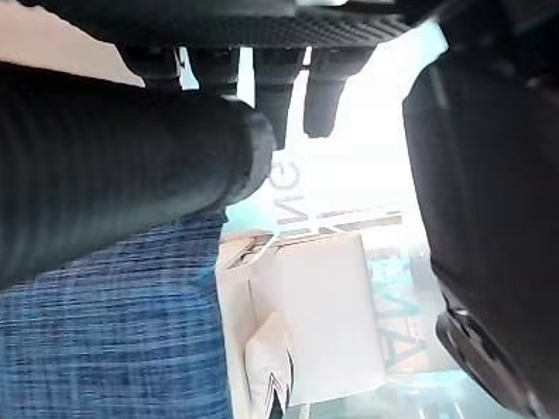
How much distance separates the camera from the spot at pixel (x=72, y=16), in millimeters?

Roughly 66 mm

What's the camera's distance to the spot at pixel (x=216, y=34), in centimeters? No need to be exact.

Roughly 8 cm

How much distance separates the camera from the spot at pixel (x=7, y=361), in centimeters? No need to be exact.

Roughly 17 cm

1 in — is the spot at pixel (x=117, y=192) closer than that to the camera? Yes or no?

No

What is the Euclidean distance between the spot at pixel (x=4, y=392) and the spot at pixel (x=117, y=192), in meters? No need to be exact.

Roughly 0.17 m

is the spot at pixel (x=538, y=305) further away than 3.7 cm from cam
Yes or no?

Yes

